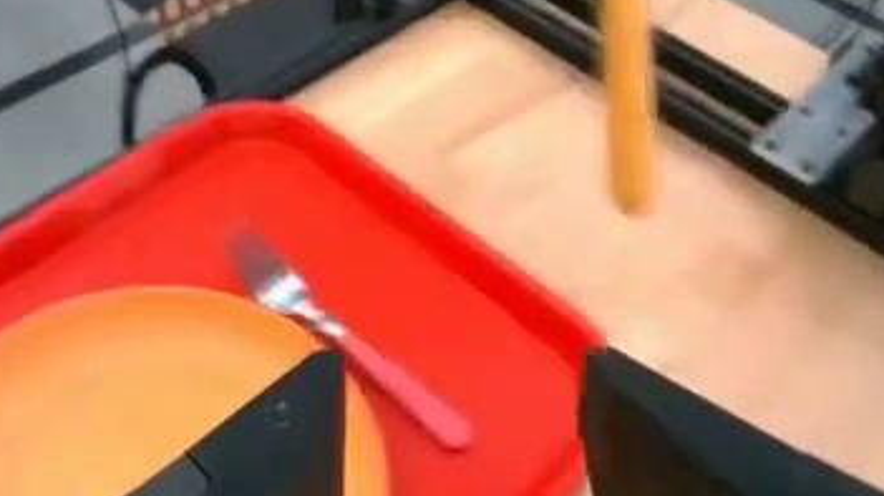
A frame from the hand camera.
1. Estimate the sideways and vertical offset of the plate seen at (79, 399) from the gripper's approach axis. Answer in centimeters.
left: 18.3 centimeters; down: 17.4 centimeters
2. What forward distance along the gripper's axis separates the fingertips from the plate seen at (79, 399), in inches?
11.6 inches
